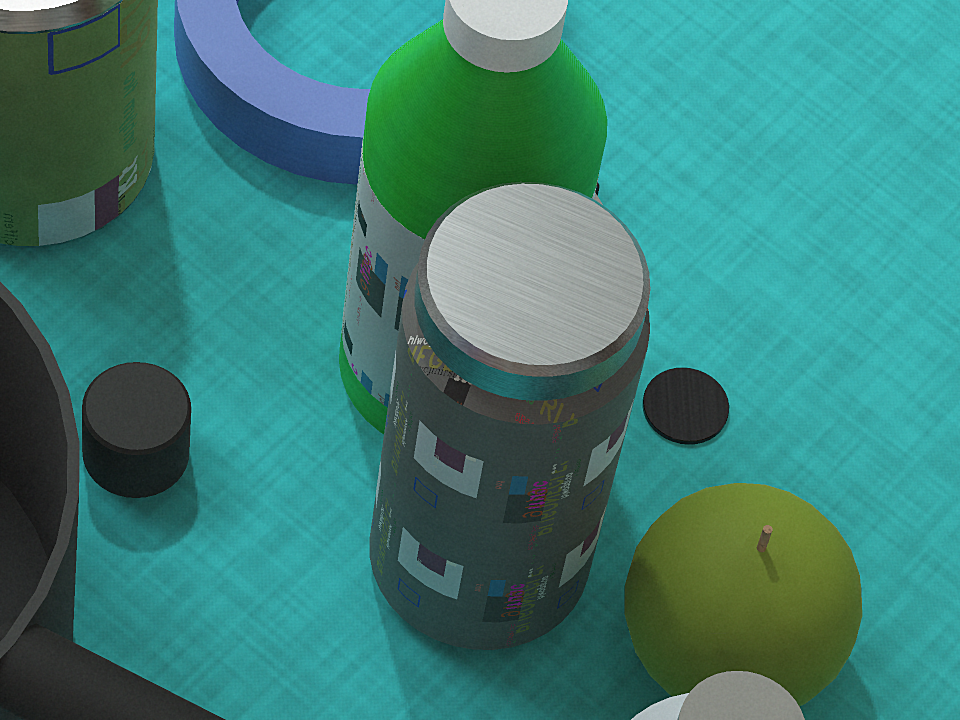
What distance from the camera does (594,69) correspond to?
1.03 metres

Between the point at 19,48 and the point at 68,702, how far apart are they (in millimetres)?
193

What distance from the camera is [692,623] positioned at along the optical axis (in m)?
0.87

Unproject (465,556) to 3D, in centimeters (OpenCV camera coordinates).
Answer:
(-0.4, 5.1, 86.6)

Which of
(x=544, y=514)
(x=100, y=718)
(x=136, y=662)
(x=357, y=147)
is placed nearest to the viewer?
(x=100, y=718)

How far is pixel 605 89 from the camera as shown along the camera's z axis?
1022 mm

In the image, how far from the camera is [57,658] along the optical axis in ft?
2.60

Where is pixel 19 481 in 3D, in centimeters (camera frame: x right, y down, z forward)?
(-12.6, 3.3, 91.0)

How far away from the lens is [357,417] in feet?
3.12

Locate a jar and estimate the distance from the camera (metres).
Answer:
(507,412), 0.806 metres

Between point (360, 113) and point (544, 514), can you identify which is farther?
point (360, 113)

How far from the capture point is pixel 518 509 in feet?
2.76

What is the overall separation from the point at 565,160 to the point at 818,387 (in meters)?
0.16

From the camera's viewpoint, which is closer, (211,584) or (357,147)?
(211,584)

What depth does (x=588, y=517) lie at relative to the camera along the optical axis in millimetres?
866

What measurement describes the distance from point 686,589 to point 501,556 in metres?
0.05

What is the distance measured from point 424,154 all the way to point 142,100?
13.0 cm

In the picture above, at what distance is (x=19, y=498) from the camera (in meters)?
0.92
